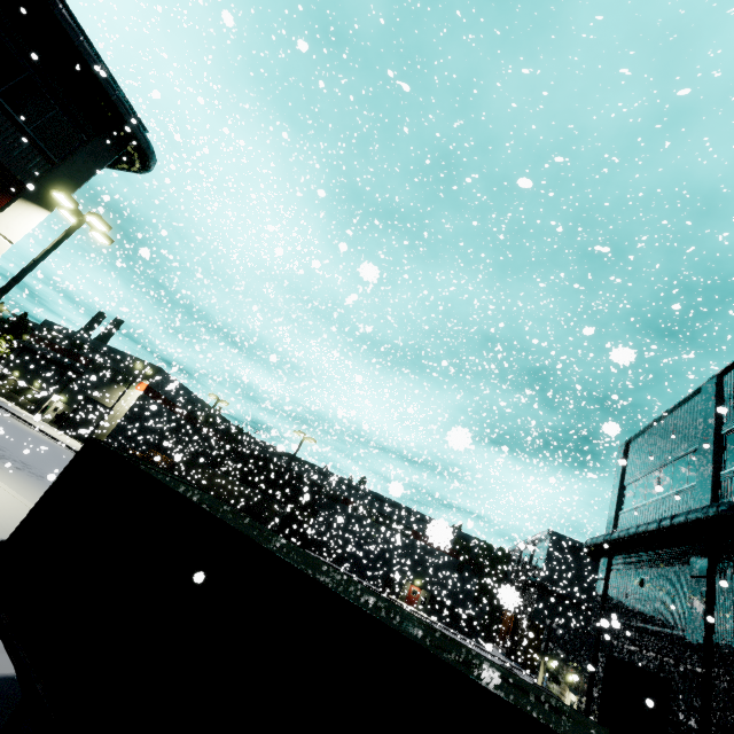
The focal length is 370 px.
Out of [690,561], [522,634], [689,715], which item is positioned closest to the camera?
[689,715]

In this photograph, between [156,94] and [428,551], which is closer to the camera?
[156,94]

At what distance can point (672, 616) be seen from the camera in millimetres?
12500

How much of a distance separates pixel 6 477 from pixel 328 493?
141ft

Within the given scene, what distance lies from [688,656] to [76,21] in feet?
95.7

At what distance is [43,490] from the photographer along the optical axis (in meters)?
16.6

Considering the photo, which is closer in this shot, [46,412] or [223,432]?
[46,412]

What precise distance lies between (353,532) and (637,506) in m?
40.8

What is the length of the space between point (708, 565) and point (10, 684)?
671 inches

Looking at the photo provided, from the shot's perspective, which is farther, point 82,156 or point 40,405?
point 40,405

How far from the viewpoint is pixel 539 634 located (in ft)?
142

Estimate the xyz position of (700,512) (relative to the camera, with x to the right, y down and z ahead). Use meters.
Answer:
(9.87, 4.30, 10.88)

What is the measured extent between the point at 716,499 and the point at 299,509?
39523mm

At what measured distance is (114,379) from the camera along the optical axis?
1745 inches

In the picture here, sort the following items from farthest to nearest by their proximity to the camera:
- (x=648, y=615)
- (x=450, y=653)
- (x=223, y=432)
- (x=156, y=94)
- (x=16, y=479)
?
(x=223, y=432) → (x=16, y=479) → (x=648, y=615) → (x=156, y=94) → (x=450, y=653)

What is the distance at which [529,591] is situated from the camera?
2018 inches

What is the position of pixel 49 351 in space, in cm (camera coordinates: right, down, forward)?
(-4175, -204, 4831)

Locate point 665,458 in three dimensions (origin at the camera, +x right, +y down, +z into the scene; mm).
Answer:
(13356, 4076, 16406)

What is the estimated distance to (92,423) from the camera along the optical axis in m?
41.7

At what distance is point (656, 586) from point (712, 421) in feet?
21.6

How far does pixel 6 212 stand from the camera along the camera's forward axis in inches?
517

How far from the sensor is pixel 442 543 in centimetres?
162

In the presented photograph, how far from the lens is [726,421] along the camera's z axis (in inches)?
514
